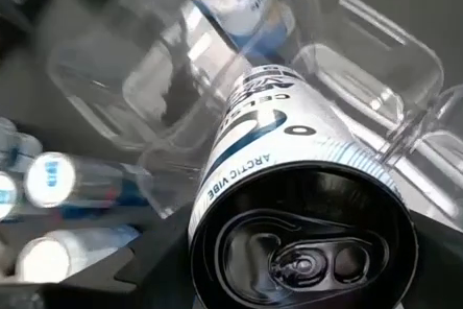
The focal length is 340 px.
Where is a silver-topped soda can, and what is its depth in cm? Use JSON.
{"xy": [70, 181], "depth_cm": 31.5}
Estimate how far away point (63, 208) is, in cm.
32.8
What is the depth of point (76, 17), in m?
0.53
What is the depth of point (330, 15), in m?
0.41
